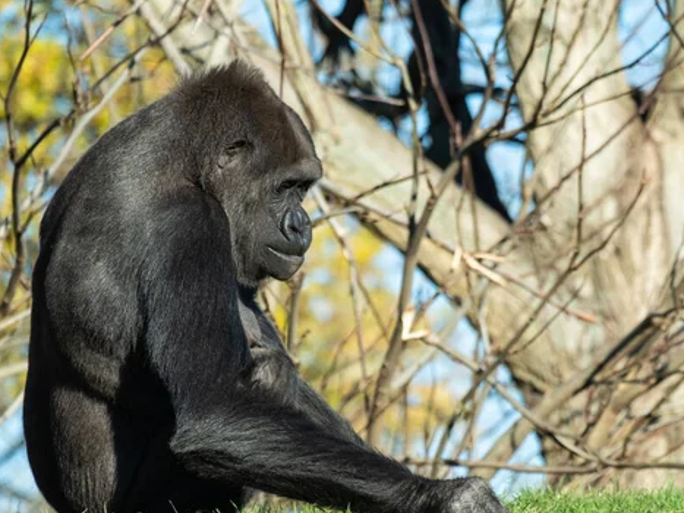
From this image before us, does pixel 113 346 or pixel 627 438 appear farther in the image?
pixel 627 438

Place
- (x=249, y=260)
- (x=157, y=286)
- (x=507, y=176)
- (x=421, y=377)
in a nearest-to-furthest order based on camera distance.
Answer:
(x=157, y=286)
(x=249, y=260)
(x=507, y=176)
(x=421, y=377)

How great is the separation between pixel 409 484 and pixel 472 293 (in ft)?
29.7

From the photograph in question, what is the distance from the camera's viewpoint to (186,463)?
900 centimetres

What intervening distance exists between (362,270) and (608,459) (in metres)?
22.4

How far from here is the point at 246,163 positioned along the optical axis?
10.4 metres

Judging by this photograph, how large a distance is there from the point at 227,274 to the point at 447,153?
1537 centimetres

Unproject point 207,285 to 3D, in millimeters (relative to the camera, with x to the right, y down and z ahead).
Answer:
(-497, 105, 8997)

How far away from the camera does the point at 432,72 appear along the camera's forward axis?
49.9ft

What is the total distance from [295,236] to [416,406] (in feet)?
97.0

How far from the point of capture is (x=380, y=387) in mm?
15856

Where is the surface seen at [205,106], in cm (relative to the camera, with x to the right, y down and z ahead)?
(-58, -64, 1034)

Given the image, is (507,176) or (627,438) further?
(507,176)

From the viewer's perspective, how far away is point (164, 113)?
10173 millimetres

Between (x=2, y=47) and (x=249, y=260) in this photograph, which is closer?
(x=249, y=260)

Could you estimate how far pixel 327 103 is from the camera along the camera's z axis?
19.4 meters

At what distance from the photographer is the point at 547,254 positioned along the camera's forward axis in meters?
21.3

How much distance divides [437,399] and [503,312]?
18711 millimetres

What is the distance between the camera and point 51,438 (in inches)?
404

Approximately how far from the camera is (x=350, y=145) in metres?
20.3

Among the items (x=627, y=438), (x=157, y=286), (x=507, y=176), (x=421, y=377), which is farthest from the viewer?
(x=421, y=377)

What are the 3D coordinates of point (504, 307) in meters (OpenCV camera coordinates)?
(1.40, 0.43, 20.94)

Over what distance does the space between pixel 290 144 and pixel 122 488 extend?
1685mm
